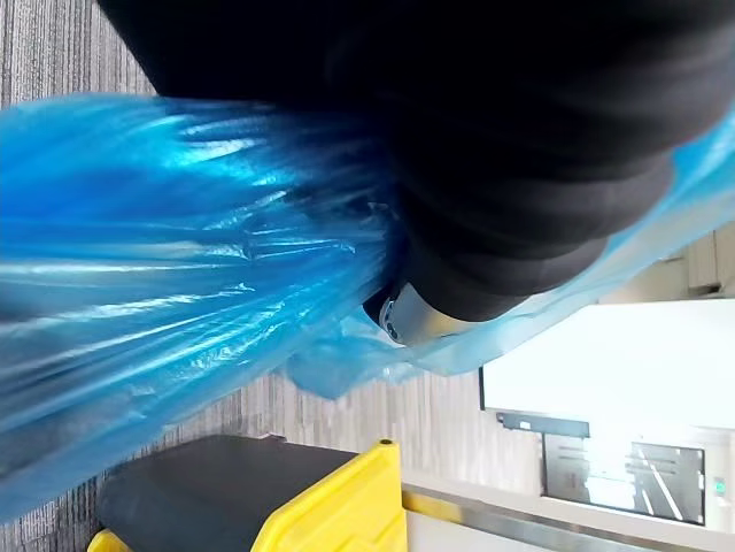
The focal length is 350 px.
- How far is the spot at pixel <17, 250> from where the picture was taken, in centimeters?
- It's about 6.6 centimeters away.
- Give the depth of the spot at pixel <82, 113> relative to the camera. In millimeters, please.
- Close to 67 millimeters.
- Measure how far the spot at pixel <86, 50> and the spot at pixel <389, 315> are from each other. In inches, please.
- Around 32.2 inches.
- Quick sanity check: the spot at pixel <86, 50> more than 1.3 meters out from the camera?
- no
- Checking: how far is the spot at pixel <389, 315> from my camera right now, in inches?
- Roughly 4.1 inches.
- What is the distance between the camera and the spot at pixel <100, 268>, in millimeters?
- 70 millimeters from the camera.
